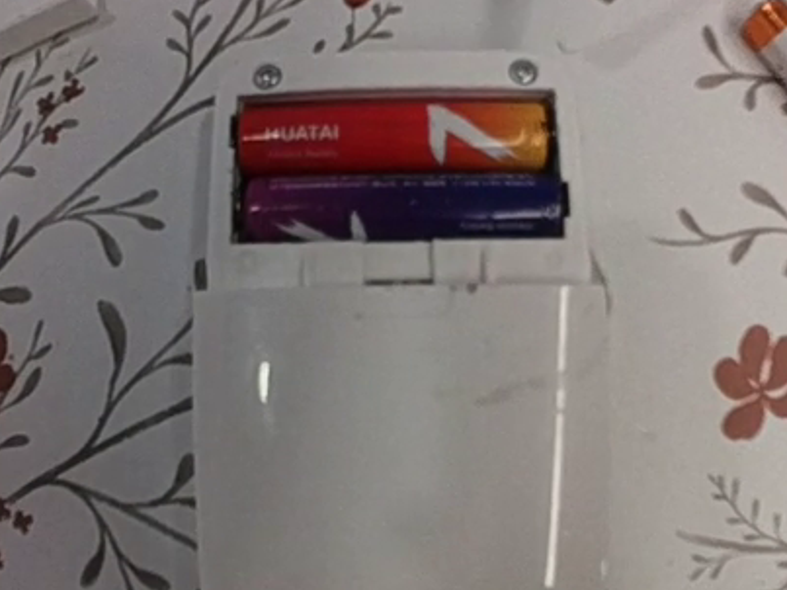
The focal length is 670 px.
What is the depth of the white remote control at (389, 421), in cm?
8.6
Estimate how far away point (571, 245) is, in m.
0.086
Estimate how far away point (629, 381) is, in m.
0.098
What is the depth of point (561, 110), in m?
0.089
